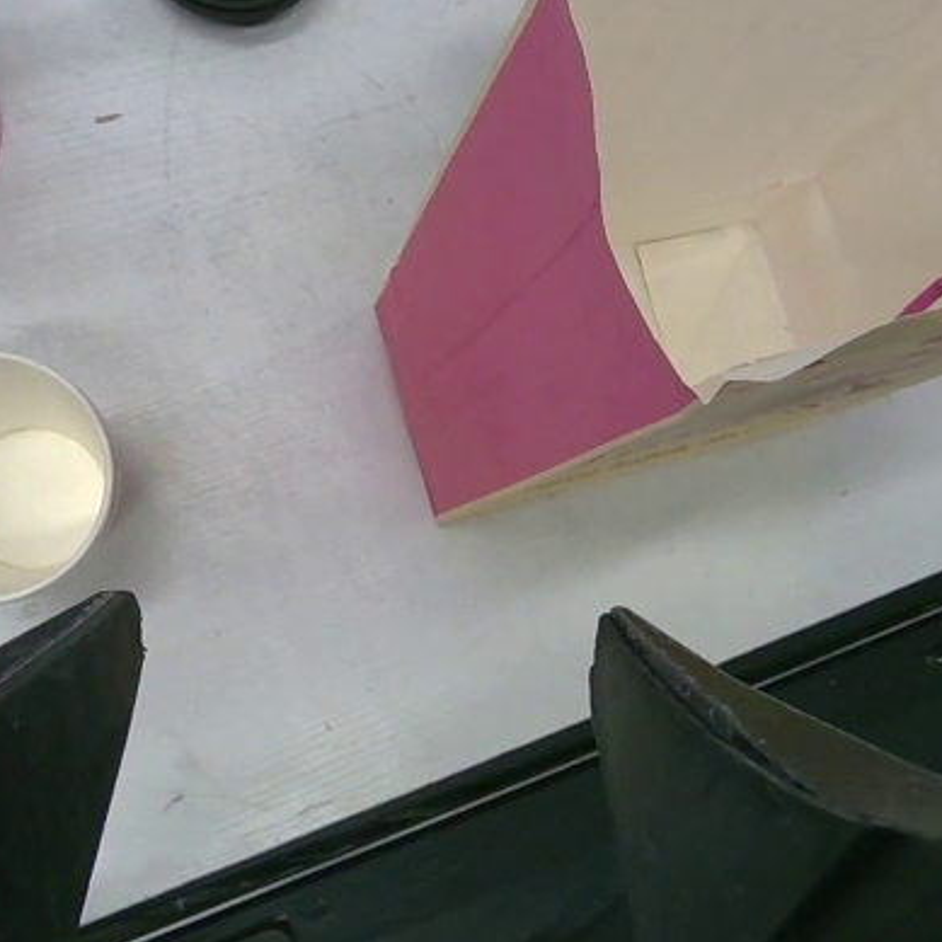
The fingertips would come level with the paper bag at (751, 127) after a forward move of 28 centimetres.
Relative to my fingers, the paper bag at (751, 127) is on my right.
